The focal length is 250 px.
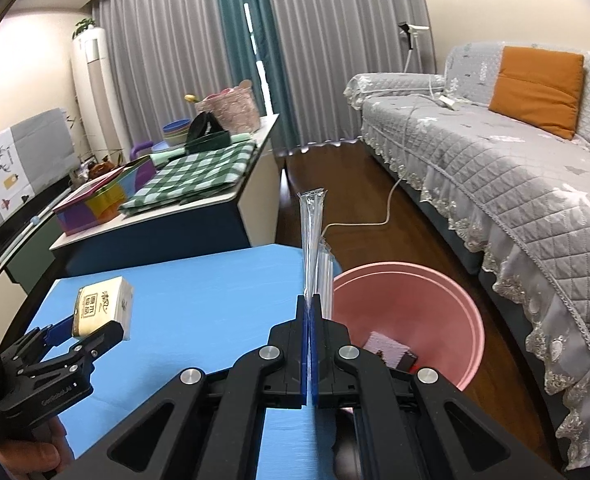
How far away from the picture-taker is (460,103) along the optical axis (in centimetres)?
98.3

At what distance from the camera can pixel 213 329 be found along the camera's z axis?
0.984 feet

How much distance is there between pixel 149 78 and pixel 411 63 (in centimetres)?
227.9

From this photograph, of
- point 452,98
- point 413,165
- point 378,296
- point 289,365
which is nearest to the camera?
point 289,365

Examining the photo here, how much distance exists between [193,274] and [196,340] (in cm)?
14.1

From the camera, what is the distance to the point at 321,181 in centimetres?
142.4

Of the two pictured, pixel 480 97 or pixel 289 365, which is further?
pixel 480 97

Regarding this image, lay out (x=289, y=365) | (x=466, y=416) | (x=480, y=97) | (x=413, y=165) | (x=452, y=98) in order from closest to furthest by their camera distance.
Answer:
(x=466, y=416) < (x=289, y=365) < (x=413, y=165) < (x=480, y=97) < (x=452, y=98)

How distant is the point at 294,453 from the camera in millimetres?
164

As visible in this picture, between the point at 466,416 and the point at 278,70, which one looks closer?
the point at 466,416

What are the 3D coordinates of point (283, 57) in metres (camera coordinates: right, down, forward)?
(-0.110, -1.470, 1.650)

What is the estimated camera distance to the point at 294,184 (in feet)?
4.799

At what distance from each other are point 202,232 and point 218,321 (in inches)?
6.57

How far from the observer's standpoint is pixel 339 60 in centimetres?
167.2

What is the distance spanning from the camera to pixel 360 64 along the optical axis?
1686mm

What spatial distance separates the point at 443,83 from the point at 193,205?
1.811m

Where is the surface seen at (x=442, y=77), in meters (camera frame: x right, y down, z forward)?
(1.026, -1.163, 1.283)

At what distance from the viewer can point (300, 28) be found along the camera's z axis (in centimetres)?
151.2

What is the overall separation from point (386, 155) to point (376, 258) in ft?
2.010

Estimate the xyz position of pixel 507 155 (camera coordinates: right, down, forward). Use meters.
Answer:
(0.429, -0.175, 0.356)

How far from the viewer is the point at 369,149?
148.8 centimetres

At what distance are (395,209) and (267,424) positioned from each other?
3.250 ft
